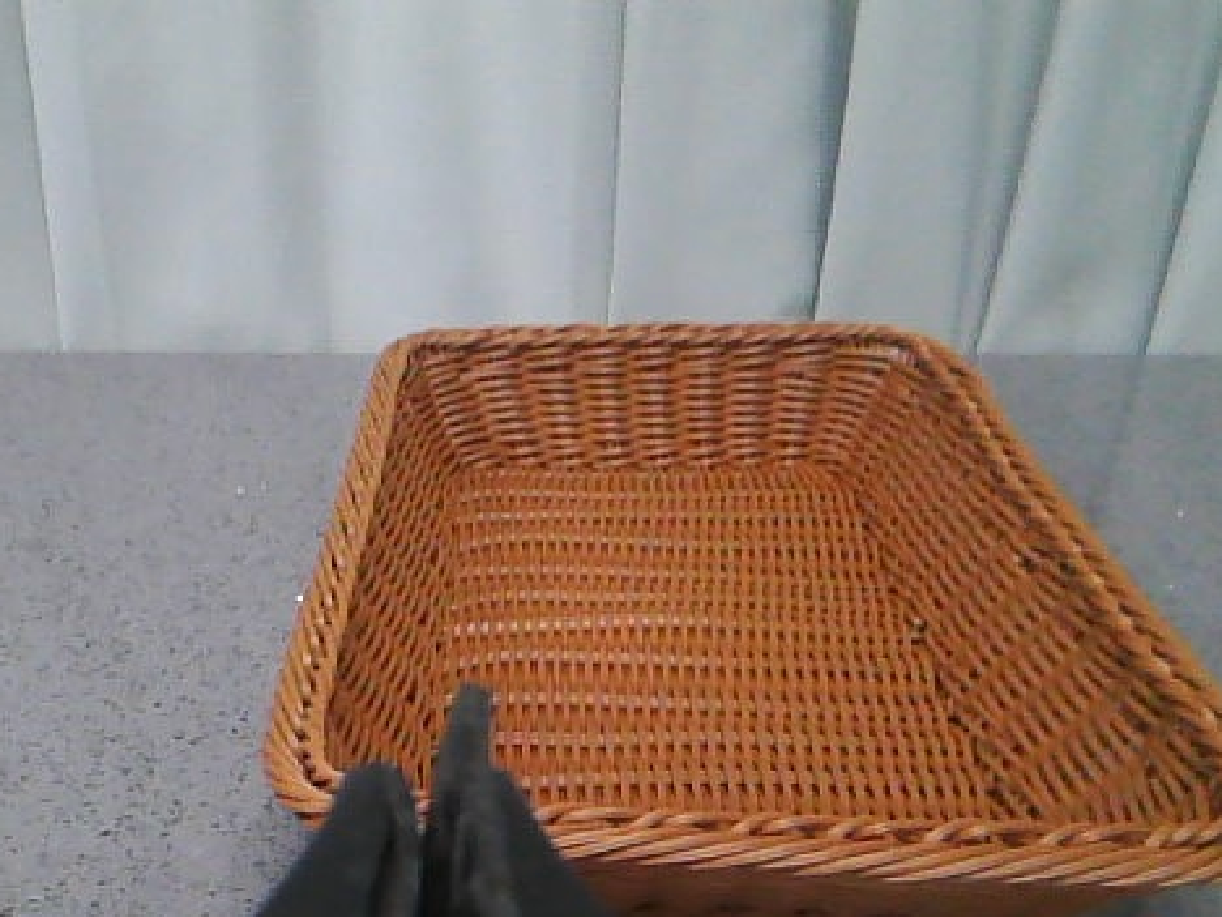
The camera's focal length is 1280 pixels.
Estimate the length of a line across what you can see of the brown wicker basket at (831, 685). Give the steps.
Real span ≈ 24.1 cm
Edges: (298, 622), (1175, 638)
Apparent span = √((1175 - 298)² + (638 - 622)²) = 877 px
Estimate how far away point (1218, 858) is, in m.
0.28
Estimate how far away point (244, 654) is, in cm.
47.0
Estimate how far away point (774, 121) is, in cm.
66.3
